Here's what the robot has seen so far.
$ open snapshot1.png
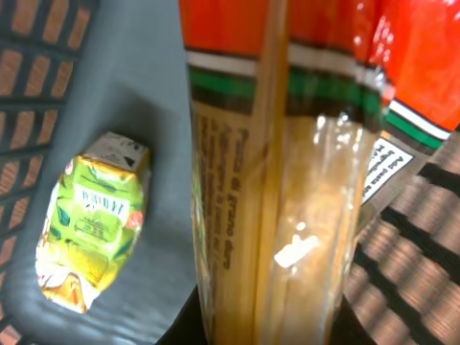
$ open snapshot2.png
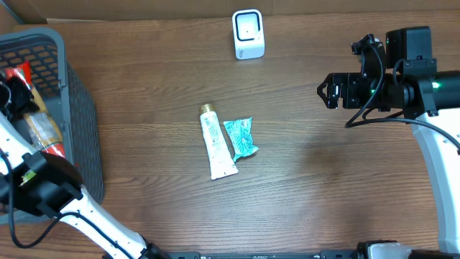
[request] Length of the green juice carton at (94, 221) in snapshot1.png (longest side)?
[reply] 13.4 cm
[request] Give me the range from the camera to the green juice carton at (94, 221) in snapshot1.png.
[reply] 22.0 cm
